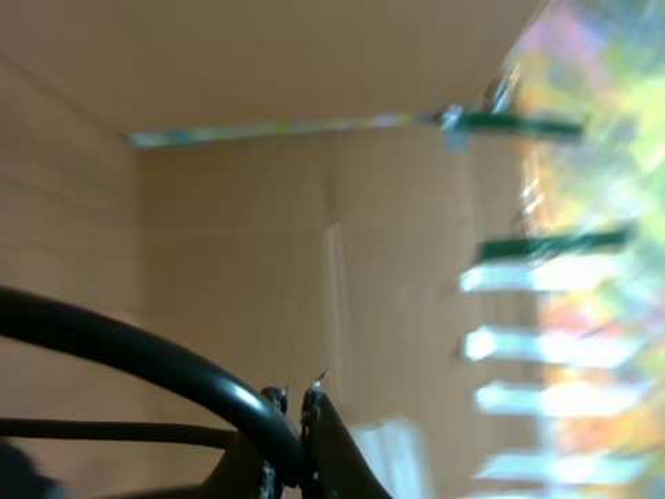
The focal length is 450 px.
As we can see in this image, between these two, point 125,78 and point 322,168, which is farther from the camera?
point 322,168

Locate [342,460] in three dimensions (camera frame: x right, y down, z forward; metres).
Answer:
(0.001, 0.030, 0.063)

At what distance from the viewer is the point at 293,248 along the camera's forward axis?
3.270 ft

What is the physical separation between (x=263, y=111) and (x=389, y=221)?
1.175ft

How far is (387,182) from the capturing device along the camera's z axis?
1.015 meters

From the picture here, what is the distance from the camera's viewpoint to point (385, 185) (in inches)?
39.93

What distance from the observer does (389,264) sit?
1.003m

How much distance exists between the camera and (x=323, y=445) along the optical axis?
2.64 inches

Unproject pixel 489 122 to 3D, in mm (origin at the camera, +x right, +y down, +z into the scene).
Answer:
(349, -283, 1030)

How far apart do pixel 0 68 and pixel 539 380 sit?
1.125 metres

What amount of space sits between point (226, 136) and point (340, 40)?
1.405ft

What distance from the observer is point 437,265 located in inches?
39.65

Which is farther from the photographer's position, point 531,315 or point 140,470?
point 531,315

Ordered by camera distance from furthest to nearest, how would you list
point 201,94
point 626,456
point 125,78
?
point 626,456 → point 201,94 → point 125,78

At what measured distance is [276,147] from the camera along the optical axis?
1.013 m

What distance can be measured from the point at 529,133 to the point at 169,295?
88.0cm

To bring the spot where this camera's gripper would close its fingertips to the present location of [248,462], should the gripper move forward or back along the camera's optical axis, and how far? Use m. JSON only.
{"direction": "back", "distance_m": 0.033}

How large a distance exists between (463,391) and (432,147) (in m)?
0.538

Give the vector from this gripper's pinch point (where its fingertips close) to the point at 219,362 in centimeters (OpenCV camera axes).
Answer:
(-24.1, 21.4, 87.7)

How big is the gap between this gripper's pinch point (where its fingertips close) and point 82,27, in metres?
0.653

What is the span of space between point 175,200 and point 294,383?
1.603 ft

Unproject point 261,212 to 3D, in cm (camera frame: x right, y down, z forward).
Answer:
(-16.1, -8.2, 100.1)

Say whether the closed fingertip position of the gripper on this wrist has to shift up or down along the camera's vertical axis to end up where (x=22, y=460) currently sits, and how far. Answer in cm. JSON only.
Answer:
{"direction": "down", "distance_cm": 9.2}

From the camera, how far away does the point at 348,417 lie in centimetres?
97.3

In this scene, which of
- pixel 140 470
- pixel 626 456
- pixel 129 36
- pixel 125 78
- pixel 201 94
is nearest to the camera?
pixel 129 36

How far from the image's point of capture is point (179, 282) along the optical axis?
3.240 feet

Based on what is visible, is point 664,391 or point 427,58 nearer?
point 427,58
